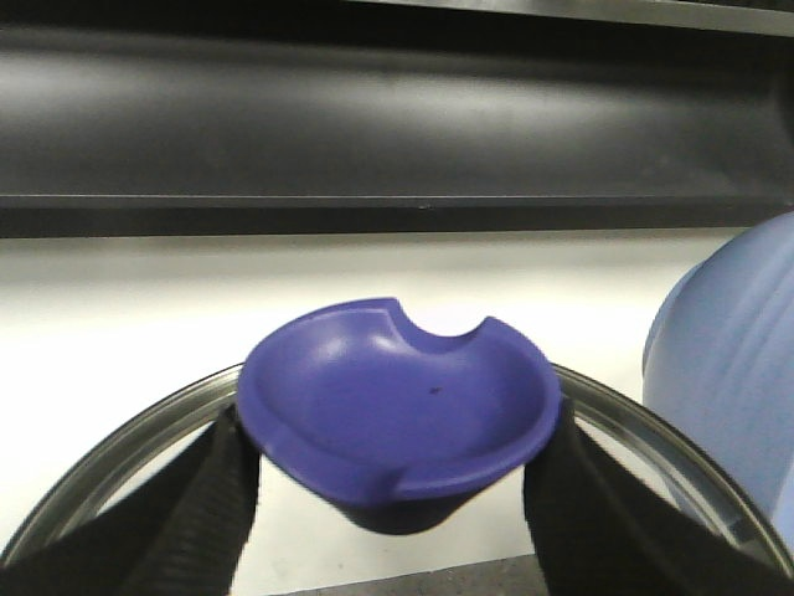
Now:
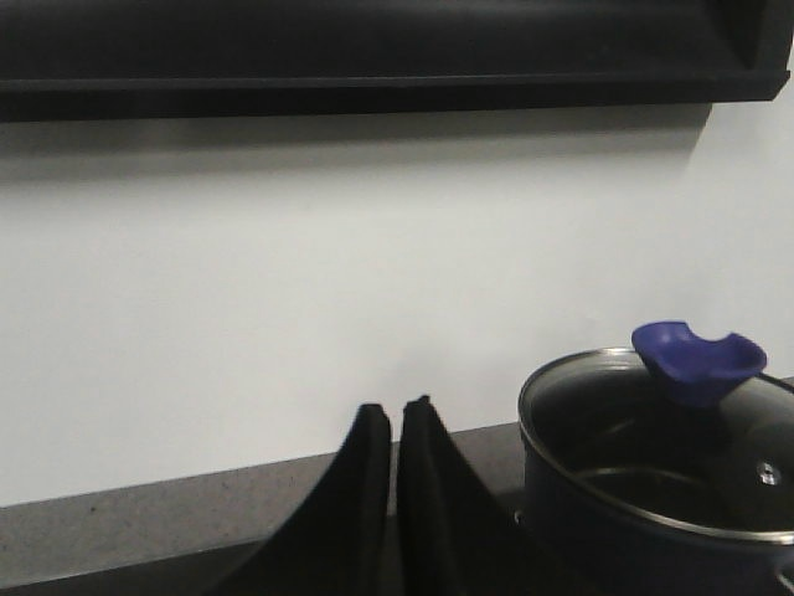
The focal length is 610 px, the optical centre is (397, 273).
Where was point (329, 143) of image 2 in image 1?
[334, 250]
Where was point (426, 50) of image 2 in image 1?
[455, 163]
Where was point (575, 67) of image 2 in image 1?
[628, 187]
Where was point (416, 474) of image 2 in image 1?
on the gripper
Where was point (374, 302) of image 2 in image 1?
hidden
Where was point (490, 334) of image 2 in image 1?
hidden
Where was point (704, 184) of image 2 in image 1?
hidden
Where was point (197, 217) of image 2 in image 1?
[173, 331]
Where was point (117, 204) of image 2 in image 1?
[77, 316]
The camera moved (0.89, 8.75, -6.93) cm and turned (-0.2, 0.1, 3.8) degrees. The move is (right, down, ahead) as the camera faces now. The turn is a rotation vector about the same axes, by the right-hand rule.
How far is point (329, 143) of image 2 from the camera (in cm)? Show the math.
In image 1: (334, 250)
Lens distortion: small
Corrected for the turn = (334, 250) rotated by (0.2, -0.1, -3.8) degrees = (331, 252)
Shift in y = 252 - 143 = 109 px
Pixels from centre = 252 - 273 = -21 px
Depth = (focal length * move down - pixels from centre * move ahead) / shift = (610 * 8.75 - (-21) * (-6.93)) / 109 = (5337.5 - 145.53) / 109 = 5191.97 / 109 = 47.6 cm
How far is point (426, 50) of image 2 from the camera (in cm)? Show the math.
In image 1: (455, 163)
Lens distortion: small
Corrected for the turn = (455, 163) rotated by (0.2, -0.1, -3.8) degrees = (446, 157)
Shift in y = 157 - 50 = 107 px
Pixels from centre = 157 - 273 = -116 px
Depth = (focal length * move down - pixels from centre * move ahead) / shift = (610 * 8.75 - (-116) * (-6.93)) / 107 = (5337.5 - 803.88) / 107 = 4533.62 / 107 = 42.4 cm
